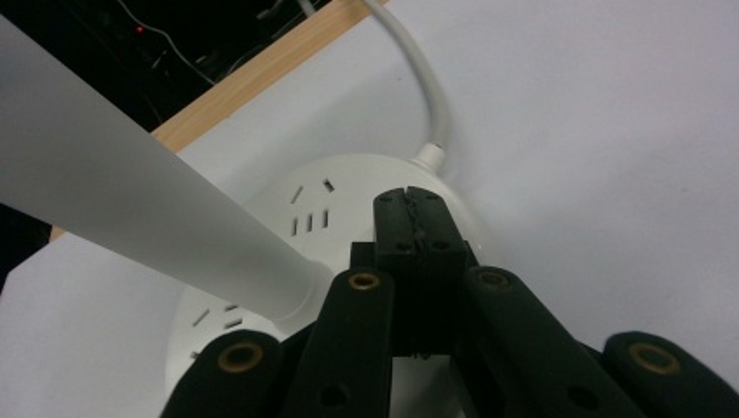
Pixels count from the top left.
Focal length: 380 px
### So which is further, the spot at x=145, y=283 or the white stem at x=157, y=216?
The spot at x=145, y=283

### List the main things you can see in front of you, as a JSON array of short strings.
["black gripper", "round white base with power sockets", "white post", "white cable", "white surface", "wooden edge"]

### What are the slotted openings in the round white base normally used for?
Plugging in electrical devices

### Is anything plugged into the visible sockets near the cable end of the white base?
No, the sockets near the cable are empty.

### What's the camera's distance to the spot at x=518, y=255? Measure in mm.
Approx. 130 mm

